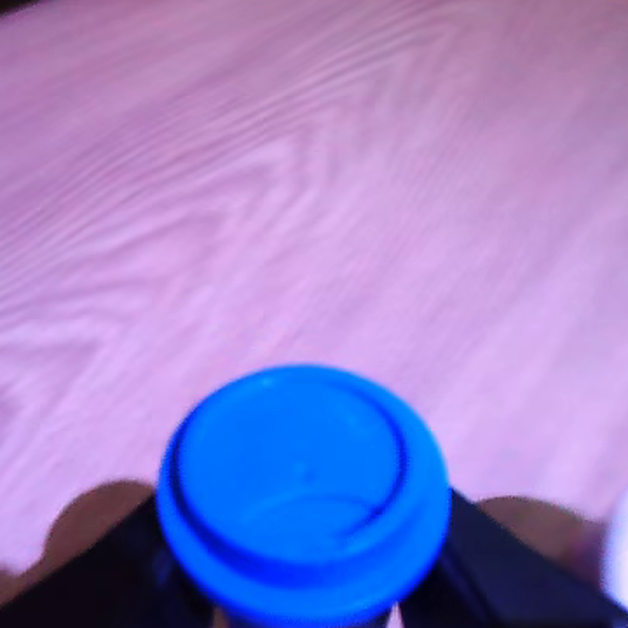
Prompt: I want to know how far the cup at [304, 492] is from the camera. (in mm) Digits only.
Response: 83

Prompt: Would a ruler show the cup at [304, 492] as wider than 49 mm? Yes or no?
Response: no

